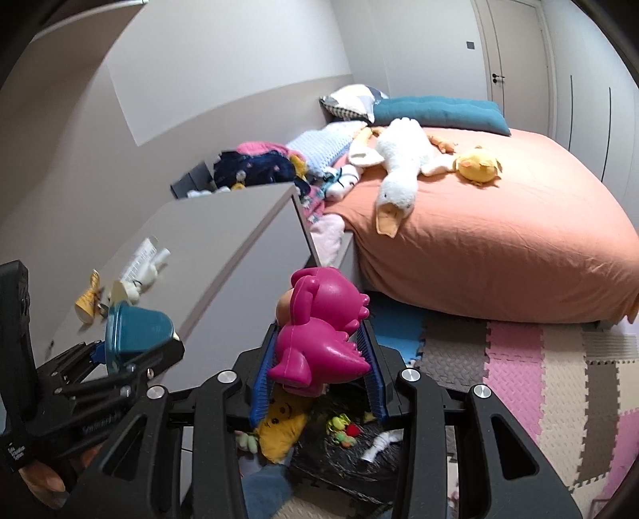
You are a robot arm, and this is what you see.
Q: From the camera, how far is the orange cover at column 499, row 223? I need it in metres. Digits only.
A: 0.646
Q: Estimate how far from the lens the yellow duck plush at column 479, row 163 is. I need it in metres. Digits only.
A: 0.768
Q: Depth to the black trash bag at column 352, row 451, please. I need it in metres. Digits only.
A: 0.655
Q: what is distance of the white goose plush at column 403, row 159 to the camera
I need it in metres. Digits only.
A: 0.856
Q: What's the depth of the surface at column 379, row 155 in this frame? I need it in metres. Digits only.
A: 0.965
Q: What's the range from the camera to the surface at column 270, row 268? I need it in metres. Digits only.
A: 0.424
